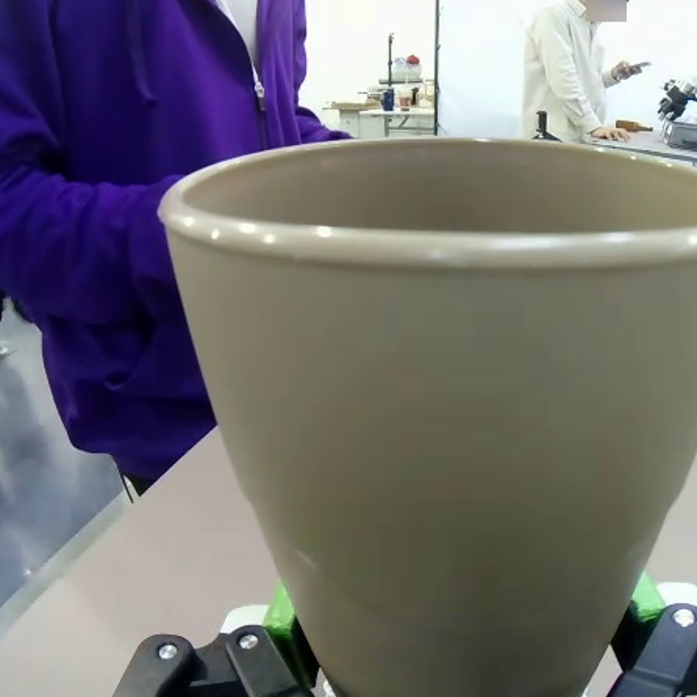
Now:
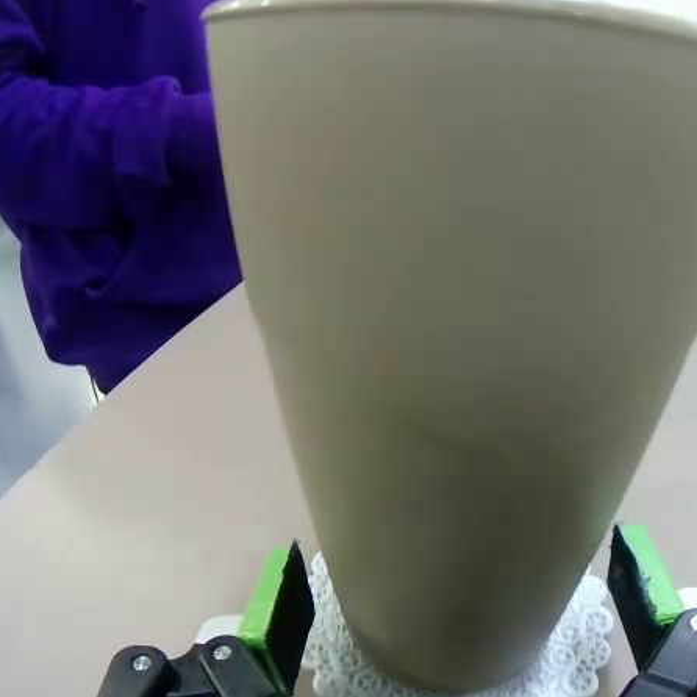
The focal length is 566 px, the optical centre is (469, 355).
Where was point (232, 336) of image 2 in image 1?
hidden
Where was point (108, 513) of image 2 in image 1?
[135, 628]
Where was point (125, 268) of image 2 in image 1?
[146, 362]
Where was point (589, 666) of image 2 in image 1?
out of view
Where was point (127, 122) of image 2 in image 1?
[142, 223]
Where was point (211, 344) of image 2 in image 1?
[229, 457]
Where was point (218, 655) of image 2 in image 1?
on the gripper
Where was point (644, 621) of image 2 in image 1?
on the gripper
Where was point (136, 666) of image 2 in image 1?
on the gripper
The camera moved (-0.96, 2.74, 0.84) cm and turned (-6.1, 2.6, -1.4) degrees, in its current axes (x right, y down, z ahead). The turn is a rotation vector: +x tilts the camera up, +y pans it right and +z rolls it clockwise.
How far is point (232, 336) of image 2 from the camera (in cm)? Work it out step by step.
In image 1: hidden, so can't triangulate
Depth by eye ≈ 28.0 cm
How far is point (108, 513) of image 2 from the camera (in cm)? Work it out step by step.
In image 1: (135, 628)
Lens distortion: too large to triangulate
Depth by eye ≈ 17.5 cm
